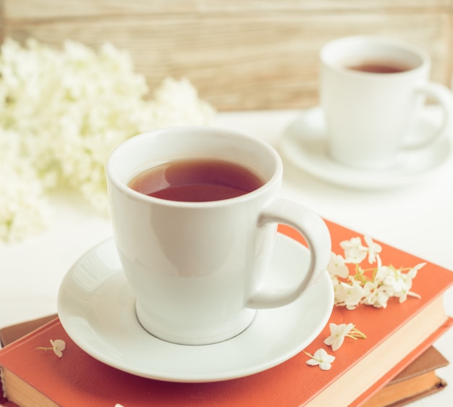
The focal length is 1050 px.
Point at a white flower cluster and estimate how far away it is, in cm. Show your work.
Pixel: (368, 277)
Edge pixels: (328, 265), (419, 295)
Size in the image = √((419 - 328)² + (295 - 265)²) = 96 px
Real size ≈ 5.5 cm
Distance from the camera = focal length × real size / size in the image = 1050 × 5.5 / 96 = 60.2 cm
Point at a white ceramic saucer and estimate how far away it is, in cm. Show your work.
Pixel: (166, 361)
Edge pixels: (60, 317), (323, 326)
Size in the image = √((323 - 60)² + (326 - 317)²) = 263 px
Real size ≈ 13.9 cm
Distance from the camera = focal length × real size / size in the image = 1050 × 13.9 / 263 = 55.5 cm
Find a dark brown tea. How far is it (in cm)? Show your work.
Pixel: (197, 181)
Edge pixels: (129, 182), (262, 179)
Size in the image = √((262 - 129)² + (182 - 179)²) = 133 px
Real size ≈ 7.2 cm
Distance from the camera = focal length × real size / size in the image = 1050 × 7.2 / 133 = 56.8 cm
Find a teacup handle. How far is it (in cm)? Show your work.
Pixel: (315, 248)
Edge pixels: (281, 305), (305, 208)
Size in the image = √((305 - 281)² + (305 - 208)²) = 100 px
Real size ≈ 5.0 cm
Distance from the camera = focal length × real size / size in the image = 1050 × 5.0 / 100 = 52.5 cm
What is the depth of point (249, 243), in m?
0.528
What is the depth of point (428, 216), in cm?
78.6
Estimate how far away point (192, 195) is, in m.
0.556
